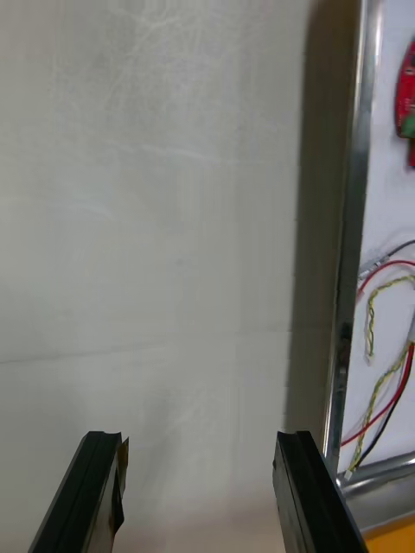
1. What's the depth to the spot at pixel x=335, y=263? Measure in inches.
Roughly 7.8 in.
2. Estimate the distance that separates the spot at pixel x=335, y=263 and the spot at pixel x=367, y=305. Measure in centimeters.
4.0 cm or so.
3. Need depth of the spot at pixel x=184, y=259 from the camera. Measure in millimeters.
Depth: 170 mm.
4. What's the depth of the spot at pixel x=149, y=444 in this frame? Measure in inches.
About 7.4 in.
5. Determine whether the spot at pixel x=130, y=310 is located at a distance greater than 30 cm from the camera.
no
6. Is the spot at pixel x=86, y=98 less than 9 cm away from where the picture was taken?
no
